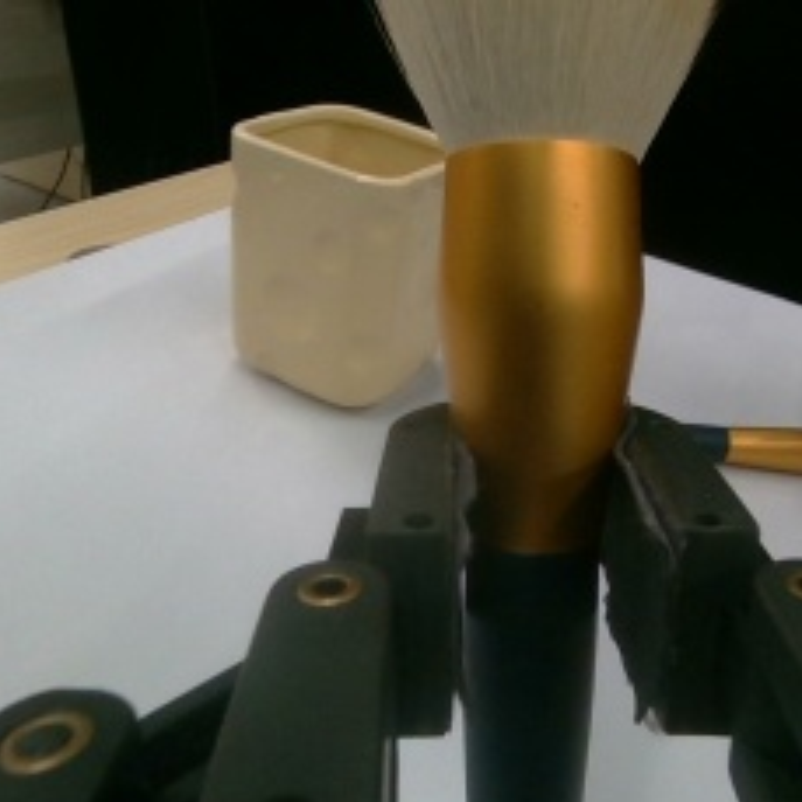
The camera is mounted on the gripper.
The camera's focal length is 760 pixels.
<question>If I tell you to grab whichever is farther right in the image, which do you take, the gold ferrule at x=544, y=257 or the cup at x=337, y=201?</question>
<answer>the gold ferrule</answer>
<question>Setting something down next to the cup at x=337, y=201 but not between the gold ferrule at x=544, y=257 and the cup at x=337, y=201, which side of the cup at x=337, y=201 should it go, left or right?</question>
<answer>left</answer>
